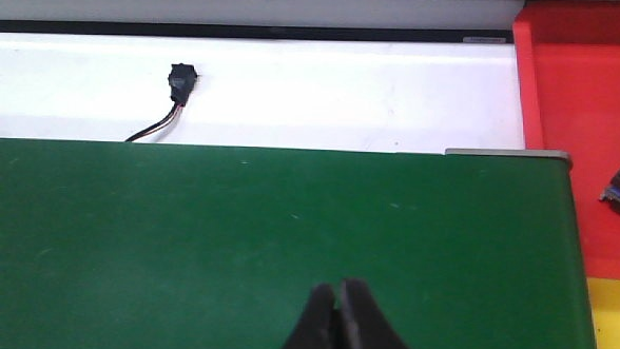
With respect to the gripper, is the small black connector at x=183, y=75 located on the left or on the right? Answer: left
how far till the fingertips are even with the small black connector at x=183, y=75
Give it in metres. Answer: ~0.376 m
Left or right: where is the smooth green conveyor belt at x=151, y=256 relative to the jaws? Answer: left
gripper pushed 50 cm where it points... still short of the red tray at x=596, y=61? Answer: no
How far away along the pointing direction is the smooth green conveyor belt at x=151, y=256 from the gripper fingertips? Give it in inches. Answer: ~7.1 in
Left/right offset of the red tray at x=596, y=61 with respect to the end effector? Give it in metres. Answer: right 0.219 m
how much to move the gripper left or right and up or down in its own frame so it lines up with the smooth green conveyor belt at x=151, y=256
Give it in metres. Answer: left 0.115 m / down 0.082 m
